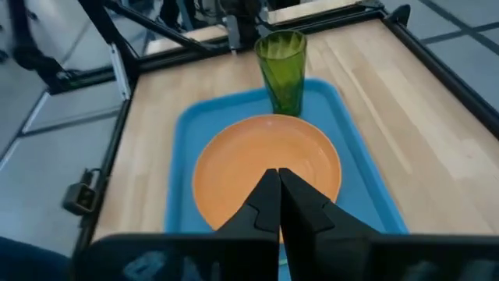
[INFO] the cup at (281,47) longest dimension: 6.2 inches
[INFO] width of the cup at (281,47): 3.0 inches
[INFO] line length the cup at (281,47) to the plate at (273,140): 6.9 inches
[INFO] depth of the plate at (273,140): 19.6 inches
